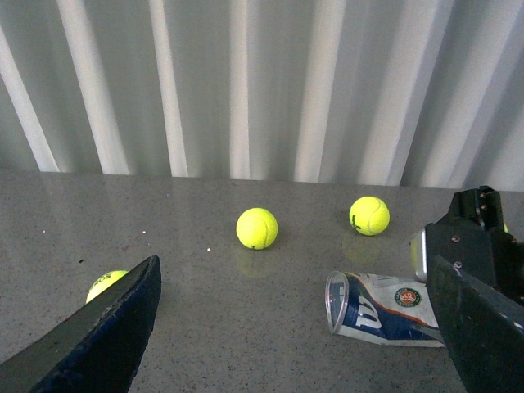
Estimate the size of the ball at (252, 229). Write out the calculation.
Physical size: about 6.6 cm
Endpoints: (236, 232), (277, 225)
Size in the image = sqrt((277 - 236)^2 + (232 - 225)^2) = 42 px
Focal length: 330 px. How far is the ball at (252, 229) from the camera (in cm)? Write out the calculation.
Distance from the camera = focal length * physical size / size in the image = 330 * 6.6 / 42 = 51.9 cm
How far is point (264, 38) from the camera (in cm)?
59.3
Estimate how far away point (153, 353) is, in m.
0.372
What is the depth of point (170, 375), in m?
0.352
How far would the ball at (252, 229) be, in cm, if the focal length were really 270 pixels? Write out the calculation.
Distance from the camera = focal length * physical size / size in the image = 270 * 6.6 / 42 = 42.4 cm
